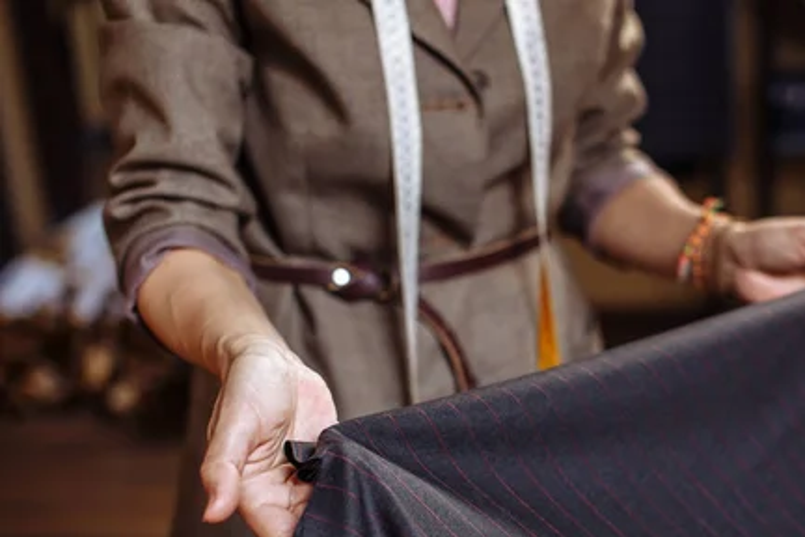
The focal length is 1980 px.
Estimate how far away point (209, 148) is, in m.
1.45
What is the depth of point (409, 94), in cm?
146.6
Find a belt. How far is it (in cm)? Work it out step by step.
Position in the image: (390, 288)
Edge pixels: (256, 273), (532, 250)
Size in the image = √((532 - 256)² + (273 - 250)²) = 277 px
Real size ≈ 21.7 cm
Distance from the camera = focal length · real size / size in the image = 1980 · 21.7 / 277 = 155.1 cm
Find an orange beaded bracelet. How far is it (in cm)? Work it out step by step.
Position in the image: (697, 247)
Edge pixels: (686, 282), (712, 198)
Size in the image = √((712 - 686)² + (282 - 198)²) = 88 px
Real size ≈ 7.3 cm
Distance from the camera = focal length · real size / size in the image = 1980 · 7.3 / 88 = 164.2 cm
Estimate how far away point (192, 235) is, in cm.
142.5
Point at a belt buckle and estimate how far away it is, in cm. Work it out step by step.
Position in the image: (362, 284)
Edge pixels: (330, 278), (397, 289)
Size in the image = √((397 - 330)² + (289 - 278)²) = 68 px
Real size ≈ 5.3 cm
Distance from the camera = focal length · real size / size in the image = 1980 · 5.3 / 68 = 154.3 cm
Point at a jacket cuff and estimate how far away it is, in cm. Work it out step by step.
Position in the image: (600, 196)
Edge pixels: (565, 230), (638, 155)
Size in the image = √((638 - 565)² + (230 - 155)²) = 105 px
Real size ≈ 9.0 cm
Distance from the camera = focal length · real size / size in the image = 1980 · 9.0 / 105 = 169.7 cm
